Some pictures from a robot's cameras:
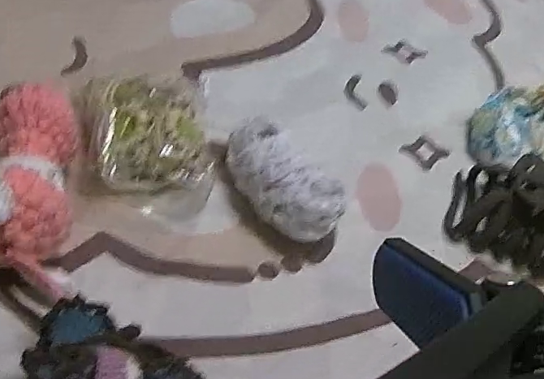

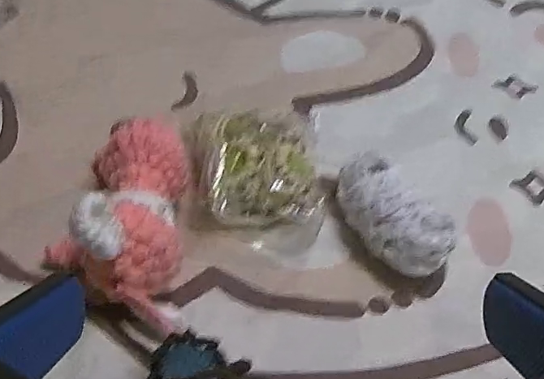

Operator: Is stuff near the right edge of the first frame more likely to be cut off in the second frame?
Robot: yes
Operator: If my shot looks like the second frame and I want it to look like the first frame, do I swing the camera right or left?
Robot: right
